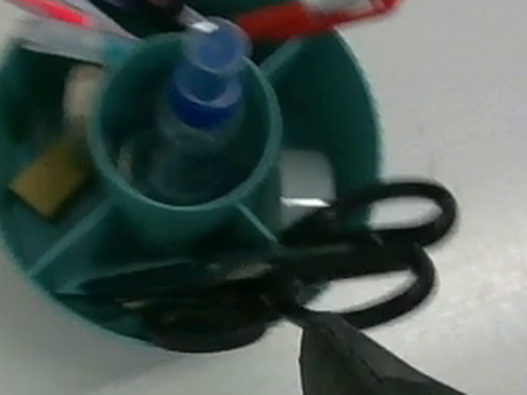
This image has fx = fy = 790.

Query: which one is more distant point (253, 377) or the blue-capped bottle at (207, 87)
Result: point (253, 377)
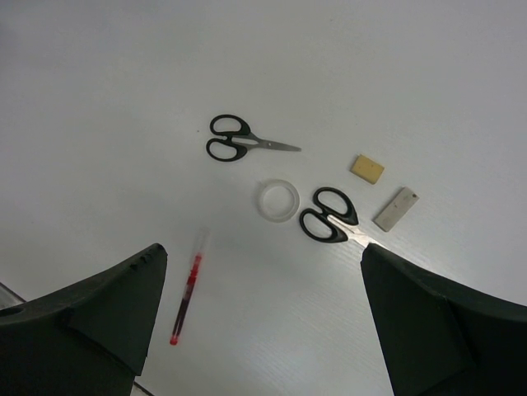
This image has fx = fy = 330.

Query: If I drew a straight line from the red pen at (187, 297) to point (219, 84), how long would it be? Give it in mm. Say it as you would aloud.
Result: two hundred sixty-seven millimetres
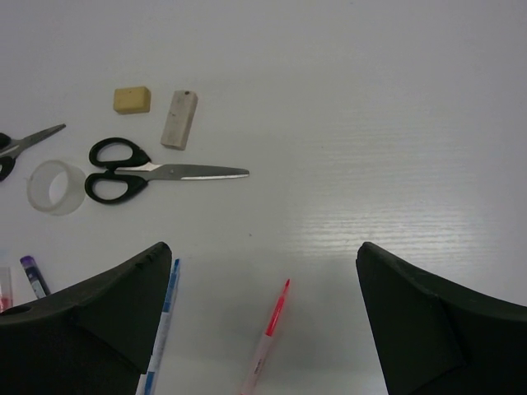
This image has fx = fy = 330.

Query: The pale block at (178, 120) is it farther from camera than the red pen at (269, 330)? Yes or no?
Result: yes
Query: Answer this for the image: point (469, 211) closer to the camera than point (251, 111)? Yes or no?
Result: yes
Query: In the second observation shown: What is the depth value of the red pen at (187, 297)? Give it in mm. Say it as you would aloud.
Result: three hundred eighty-nine millimetres
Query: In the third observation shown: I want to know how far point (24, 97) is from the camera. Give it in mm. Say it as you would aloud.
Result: three hundred forty-seven millimetres
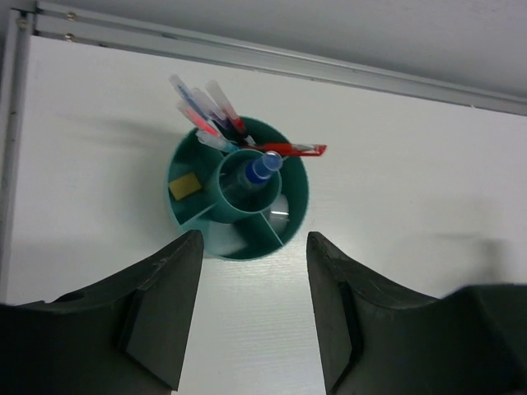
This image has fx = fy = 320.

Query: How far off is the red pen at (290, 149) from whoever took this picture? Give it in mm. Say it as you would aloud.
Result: three hundred thirty-nine millimetres
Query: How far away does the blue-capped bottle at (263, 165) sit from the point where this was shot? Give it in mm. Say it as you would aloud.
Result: two hundred seventy-four millimetres
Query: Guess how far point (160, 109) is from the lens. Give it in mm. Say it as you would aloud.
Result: four hundred one millimetres
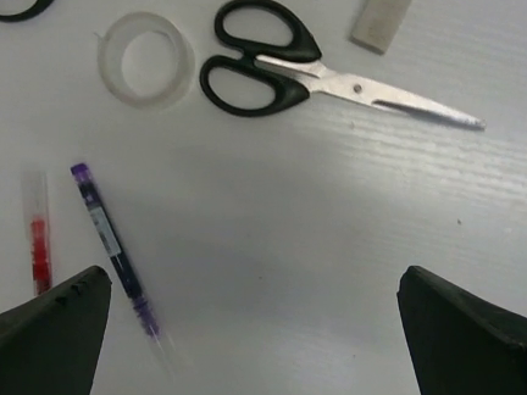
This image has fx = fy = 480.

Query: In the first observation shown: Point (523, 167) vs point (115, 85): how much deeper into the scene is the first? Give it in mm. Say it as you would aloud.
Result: one hundred forty millimetres
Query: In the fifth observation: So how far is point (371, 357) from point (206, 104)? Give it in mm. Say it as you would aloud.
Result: one hundred seventy-four millimetres
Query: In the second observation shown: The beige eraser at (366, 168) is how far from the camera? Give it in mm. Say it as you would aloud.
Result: three hundred seventy-two millimetres
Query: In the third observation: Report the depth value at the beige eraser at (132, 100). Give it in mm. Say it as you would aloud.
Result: three hundred six millimetres
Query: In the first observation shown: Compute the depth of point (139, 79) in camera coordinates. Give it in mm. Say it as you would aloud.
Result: two hundred seventy-four millimetres
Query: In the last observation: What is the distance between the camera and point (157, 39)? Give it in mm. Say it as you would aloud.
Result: two hundred seventy-three millimetres
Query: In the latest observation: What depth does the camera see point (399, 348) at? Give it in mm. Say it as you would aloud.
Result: two hundred seventy-four millimetres
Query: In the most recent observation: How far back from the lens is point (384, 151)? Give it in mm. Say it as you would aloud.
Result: two hundred sixty-five millimetres
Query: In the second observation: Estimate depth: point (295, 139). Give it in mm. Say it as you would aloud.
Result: three hundred ninety-four millimetres
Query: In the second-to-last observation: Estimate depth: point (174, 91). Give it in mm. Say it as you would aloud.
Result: four hundred eleven millimetres
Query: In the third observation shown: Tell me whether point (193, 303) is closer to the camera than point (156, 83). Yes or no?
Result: yes
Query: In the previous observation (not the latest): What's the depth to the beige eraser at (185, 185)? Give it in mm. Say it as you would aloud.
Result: three hundred fifty-six millimetres
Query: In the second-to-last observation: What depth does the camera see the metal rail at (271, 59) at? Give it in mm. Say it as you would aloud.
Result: four hundred eighty-five millimetres
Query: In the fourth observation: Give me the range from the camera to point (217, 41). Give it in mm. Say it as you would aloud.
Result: four hundred sixty-one millimetres
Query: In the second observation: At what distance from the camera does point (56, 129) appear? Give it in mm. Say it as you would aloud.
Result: four hundred twenty-nine millimetres
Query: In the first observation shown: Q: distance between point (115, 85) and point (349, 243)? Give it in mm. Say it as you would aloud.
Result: ninety-five millimetres
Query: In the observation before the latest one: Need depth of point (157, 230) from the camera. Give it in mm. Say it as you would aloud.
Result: three hundred seventy-six millimetres
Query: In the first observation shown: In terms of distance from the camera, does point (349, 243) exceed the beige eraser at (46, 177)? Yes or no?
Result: no
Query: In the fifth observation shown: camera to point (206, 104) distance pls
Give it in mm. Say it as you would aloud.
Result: two hundred seventy-four millimetres
